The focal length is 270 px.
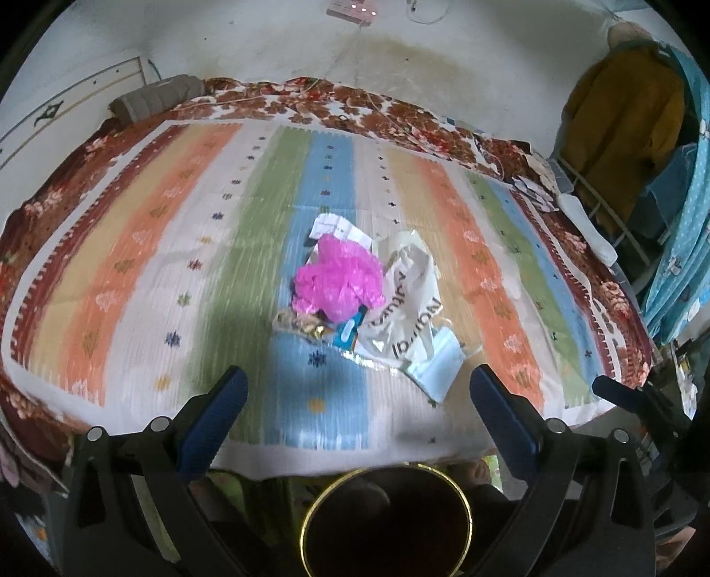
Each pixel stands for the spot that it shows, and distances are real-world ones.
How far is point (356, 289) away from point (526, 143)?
1.41 metres

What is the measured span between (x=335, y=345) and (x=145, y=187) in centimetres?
52.9

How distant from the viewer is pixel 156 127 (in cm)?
58.8

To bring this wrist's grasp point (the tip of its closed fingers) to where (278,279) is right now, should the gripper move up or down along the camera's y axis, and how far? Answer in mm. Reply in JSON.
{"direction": "up", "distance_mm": 54}

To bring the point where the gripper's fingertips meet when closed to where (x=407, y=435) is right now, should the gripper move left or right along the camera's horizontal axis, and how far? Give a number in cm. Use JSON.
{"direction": "right", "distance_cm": 5.9}

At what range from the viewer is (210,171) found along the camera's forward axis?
496mm

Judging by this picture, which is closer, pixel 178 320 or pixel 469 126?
pixel 178 320

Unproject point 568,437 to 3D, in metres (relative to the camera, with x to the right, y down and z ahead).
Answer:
(0.065, 0.045, 0.057)

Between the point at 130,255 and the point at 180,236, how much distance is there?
9.8 centimetres

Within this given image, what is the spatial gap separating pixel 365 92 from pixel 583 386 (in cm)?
124.8

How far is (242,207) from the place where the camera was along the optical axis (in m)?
0.45

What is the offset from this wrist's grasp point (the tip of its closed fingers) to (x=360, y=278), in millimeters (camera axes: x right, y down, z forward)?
(1, -51, 178)

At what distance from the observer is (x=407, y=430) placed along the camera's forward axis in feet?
0.97

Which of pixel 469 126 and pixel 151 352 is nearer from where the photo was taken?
pixel 151 352

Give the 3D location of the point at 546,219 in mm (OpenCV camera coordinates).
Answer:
(721, -284, 843)

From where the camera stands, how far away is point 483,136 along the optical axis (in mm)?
1031

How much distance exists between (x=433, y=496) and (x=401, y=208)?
0.57 m

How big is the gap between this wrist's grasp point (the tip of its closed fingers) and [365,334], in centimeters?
20.7

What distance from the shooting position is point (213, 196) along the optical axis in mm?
450

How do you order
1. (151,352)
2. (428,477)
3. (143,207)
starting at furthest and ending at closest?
(143,207), (428,477), (151,352)

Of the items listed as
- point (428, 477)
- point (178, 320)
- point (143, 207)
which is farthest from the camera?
point (143, 207)

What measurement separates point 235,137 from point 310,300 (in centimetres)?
60.3

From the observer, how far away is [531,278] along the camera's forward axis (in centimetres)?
56.7

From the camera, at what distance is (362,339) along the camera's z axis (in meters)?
0.34

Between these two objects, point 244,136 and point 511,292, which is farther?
point 244,136

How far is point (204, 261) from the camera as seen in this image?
0.36 meters

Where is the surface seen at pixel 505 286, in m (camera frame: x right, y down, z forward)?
(0.310, -0.016, 0.518)
